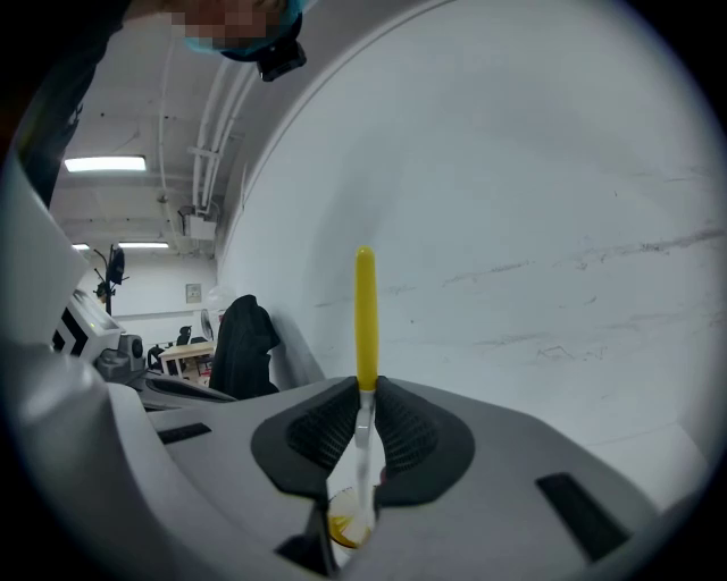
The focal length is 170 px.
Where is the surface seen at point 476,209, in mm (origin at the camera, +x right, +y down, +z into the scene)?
(185, -139, 244)

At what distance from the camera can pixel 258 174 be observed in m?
1.093

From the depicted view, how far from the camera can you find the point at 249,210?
1217 millimetres

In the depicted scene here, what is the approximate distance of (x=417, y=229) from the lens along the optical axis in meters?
0.317

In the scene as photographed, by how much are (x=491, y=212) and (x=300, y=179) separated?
711 millimetres

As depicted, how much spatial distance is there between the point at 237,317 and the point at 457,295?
0.688m

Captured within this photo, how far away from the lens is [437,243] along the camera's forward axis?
0.962 ft

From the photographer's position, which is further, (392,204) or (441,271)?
(392,204)

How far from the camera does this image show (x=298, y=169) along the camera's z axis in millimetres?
643

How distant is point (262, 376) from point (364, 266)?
0.574 metres

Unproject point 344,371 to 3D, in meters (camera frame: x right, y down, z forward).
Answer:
(-0.064, 0.234, 0.470)

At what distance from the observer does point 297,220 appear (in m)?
0.632

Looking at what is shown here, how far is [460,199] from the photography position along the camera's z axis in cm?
26.0

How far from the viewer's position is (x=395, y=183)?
342mm

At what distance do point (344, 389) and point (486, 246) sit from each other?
0.935 ft

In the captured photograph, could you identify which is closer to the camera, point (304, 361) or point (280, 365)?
point (304, 361)

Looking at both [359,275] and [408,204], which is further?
[408,204]

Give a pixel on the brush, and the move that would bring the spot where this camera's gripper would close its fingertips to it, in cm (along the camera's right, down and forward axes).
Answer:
[364, 319], offset (0.5, -3.7, -0.8)

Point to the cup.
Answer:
(349, 525)
